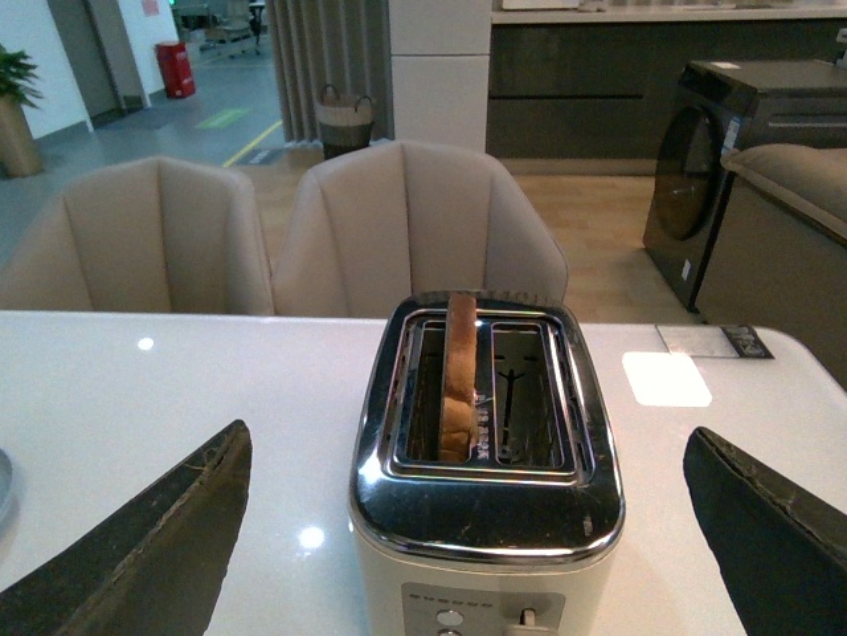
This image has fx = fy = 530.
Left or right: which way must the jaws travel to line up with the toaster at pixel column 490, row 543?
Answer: right
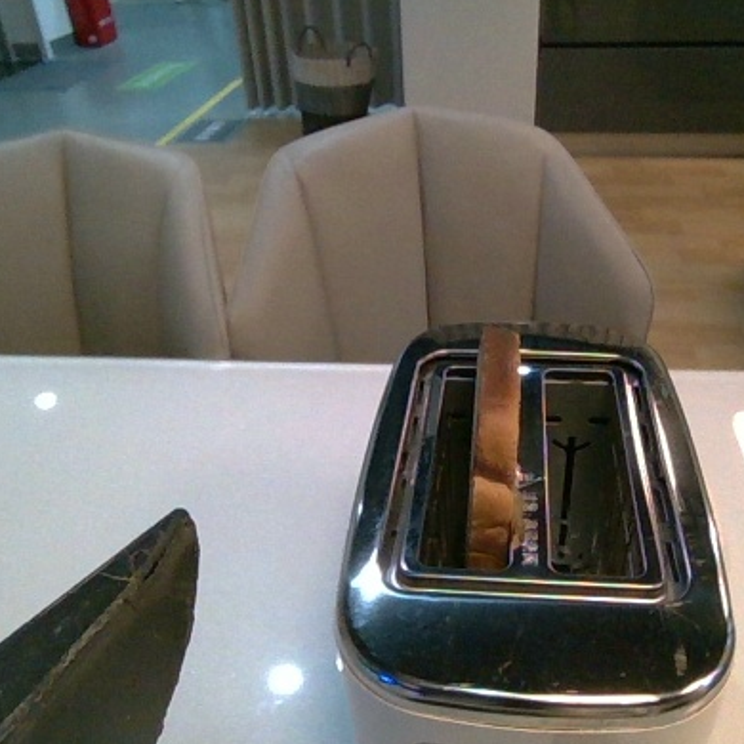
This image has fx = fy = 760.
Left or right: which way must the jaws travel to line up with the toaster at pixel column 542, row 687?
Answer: right
